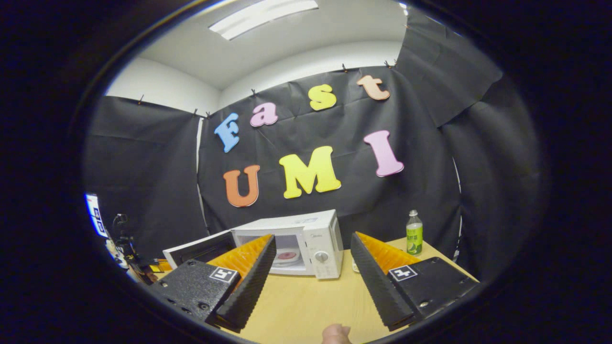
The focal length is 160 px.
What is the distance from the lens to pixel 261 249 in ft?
0.372

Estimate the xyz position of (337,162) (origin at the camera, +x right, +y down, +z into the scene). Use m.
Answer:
(0.167, -0.084, 0.847)

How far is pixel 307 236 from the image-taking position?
0.432m

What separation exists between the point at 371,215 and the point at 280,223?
1.577 feet

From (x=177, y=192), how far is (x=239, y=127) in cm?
78.0

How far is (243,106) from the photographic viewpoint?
1.089 m

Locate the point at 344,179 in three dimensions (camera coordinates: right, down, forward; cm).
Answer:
(20.1, 2.9, 81.7)

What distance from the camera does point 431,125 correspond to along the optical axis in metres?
0.668

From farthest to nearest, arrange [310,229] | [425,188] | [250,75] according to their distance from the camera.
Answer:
[250,75], [425,188], [310,229]

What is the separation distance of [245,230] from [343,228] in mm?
504

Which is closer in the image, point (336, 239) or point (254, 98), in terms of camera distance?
point (336, 239)

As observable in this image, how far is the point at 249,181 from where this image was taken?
0.963m

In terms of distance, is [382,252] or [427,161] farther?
[427,161]

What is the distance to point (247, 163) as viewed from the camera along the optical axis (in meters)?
1.003

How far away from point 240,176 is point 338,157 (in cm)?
65.6

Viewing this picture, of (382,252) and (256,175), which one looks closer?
(382,252)

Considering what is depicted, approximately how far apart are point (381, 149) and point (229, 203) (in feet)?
3.415

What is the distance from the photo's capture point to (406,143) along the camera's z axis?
72.8 cm

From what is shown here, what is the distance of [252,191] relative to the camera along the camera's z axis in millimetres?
946

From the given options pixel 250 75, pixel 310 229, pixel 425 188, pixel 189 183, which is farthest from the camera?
pixel 250 75

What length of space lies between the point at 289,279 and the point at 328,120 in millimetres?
973

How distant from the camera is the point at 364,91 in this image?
0.853 meters

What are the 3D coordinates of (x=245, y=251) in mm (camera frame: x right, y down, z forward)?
(-51, 72, 106)
